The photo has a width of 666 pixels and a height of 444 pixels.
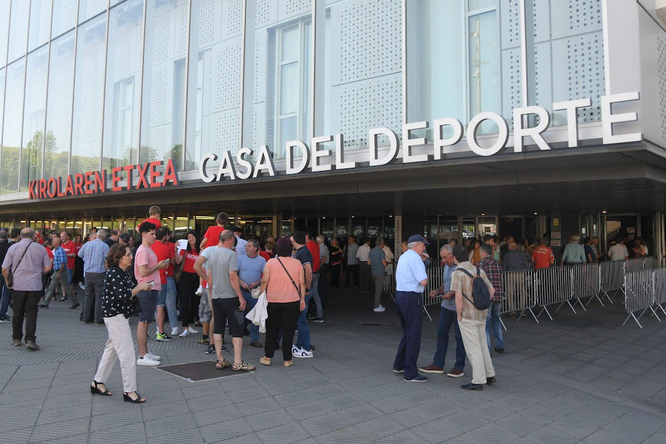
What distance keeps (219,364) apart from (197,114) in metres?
8.93

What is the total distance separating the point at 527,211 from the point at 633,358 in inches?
452

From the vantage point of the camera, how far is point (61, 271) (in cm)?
1353

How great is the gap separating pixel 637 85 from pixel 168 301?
8.14 metres

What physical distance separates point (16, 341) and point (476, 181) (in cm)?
816

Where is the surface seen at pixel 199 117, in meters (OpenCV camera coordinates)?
(-3.55, -2.77, 14.30)

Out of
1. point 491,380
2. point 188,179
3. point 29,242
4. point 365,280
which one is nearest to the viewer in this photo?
point 491,380

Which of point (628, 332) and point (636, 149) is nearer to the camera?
point (636, 149)

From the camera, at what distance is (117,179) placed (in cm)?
1574

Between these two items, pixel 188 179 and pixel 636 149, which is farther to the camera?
pixel 188 179

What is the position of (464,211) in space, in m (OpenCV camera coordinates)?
(4.63, -0.39, 19.02)

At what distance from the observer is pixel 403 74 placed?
10.00 metres

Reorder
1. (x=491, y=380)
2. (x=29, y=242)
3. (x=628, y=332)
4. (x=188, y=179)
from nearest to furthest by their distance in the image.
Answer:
(x=491, y=380), (x=29, y=242), (x=628, y=332), (x=188, y=179)

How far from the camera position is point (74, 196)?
57.5ft

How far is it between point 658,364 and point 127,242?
29.1 feet

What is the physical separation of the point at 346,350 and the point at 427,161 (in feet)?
11.0

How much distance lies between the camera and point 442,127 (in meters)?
9.02

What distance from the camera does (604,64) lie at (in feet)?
25.7

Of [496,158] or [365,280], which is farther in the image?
[365,280]

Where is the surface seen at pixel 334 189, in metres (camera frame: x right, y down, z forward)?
(0.03, -0.73, 12.14)

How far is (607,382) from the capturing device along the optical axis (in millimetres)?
6913

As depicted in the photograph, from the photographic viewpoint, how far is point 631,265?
14693 millimetres

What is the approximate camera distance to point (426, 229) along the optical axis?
72.6ft
